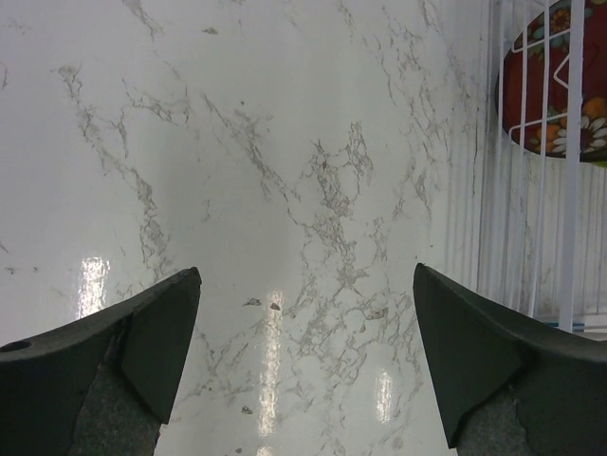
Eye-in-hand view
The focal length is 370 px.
What's the camera depth reading for the spot at (509, 303)?
17.0 inches
What's the camera depth reading for the spot at (31, 241)?
10.1 inches
Please tell me the depth of the spot at (239, 213) as seen from the camera.
12.3 inches
Camera distance of the spot at (156, 65)?
11.3 inches
The spot at (153, 136) is how far from the camera?
11.3 inches
Distance of the spot at (242, 427) from the lens?
12.3 inches
